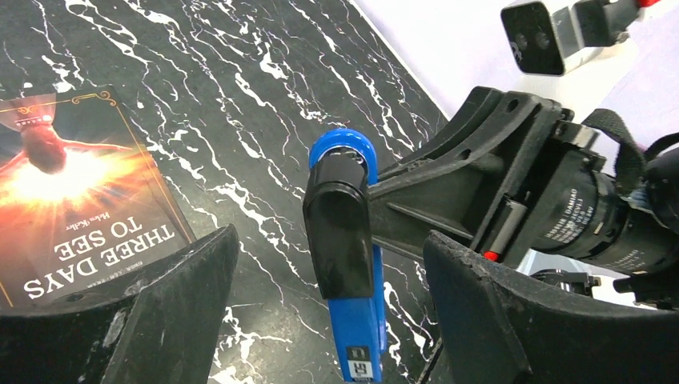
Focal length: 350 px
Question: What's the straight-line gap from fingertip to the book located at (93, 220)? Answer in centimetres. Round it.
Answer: about 25 centimetres

